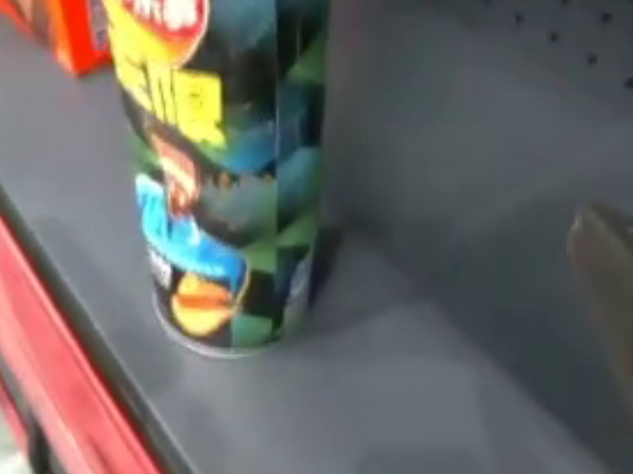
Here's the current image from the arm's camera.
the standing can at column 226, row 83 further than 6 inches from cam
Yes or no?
Yes.

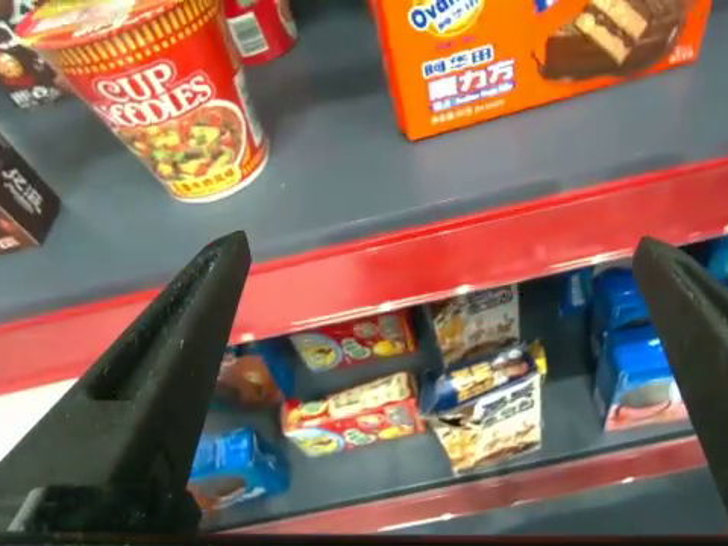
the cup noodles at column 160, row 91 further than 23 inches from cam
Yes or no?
No.

